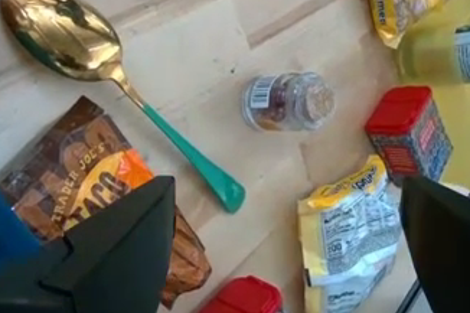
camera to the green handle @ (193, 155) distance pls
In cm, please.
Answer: 29.6 centimetres
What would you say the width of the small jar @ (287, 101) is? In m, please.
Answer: 0.038 metres
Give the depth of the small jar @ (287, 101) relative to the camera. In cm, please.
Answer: 31.2 centimetres
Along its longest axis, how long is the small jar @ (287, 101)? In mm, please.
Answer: 65 millimetres
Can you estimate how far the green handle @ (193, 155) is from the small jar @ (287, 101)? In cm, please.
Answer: 7.1 centimetres
